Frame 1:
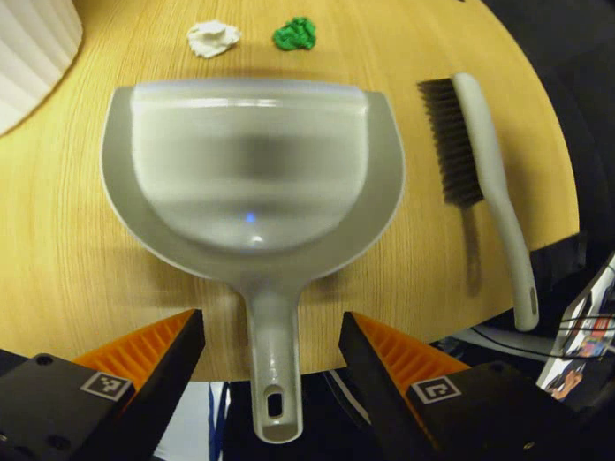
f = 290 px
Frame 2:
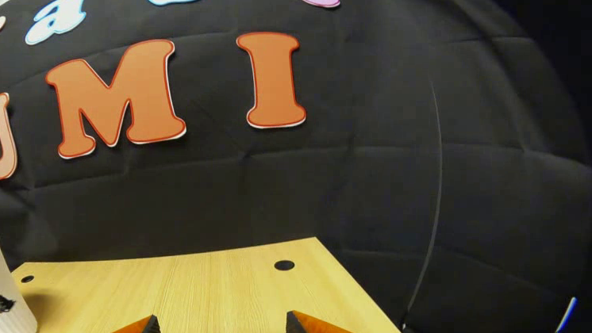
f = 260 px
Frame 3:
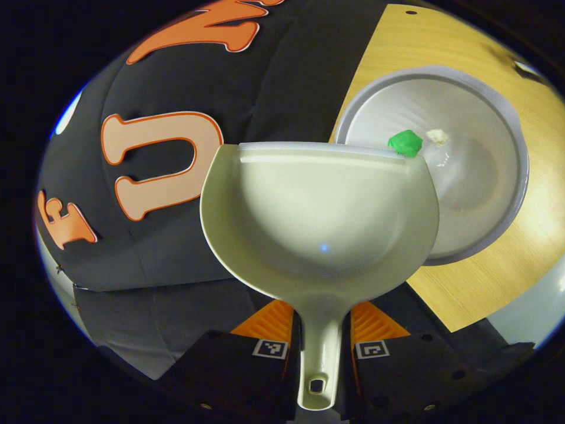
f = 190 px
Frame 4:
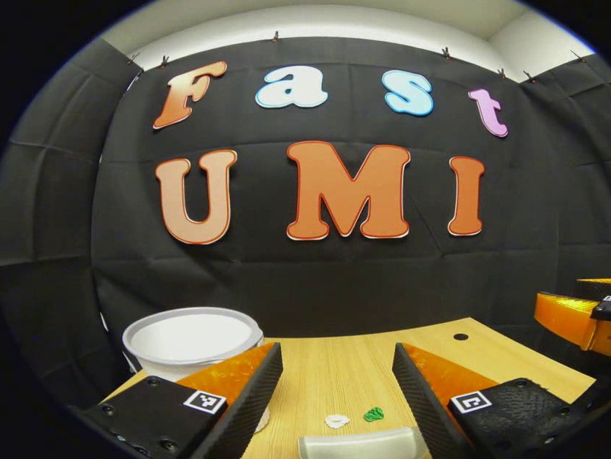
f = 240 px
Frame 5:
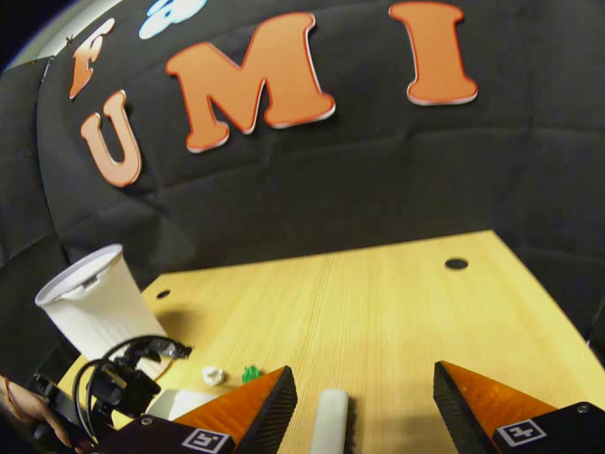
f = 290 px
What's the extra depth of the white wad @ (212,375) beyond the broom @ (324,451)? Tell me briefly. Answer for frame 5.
17.6 centimetres more distance.
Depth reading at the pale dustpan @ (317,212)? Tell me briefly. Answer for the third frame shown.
16.4 centimetres from the camera.
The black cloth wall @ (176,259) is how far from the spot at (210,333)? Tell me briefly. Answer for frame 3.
~62.7 centimetres
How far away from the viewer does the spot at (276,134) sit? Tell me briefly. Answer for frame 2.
Roughly 68.2 centimetres from the viewpoint.
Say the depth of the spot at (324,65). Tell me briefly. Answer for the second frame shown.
I'd estimate 70.6 centimetres.
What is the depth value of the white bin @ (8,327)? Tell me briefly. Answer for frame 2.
I'd say 13.4 centimetres.
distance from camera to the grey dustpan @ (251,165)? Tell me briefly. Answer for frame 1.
Close to 20.9 centimetres.
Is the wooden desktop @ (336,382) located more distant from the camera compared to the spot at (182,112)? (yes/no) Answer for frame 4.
no
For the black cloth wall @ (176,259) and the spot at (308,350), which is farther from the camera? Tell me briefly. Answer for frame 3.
Looks like the black cloth wall @ (176,259).
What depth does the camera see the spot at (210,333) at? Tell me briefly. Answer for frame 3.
7.1 centimetres.
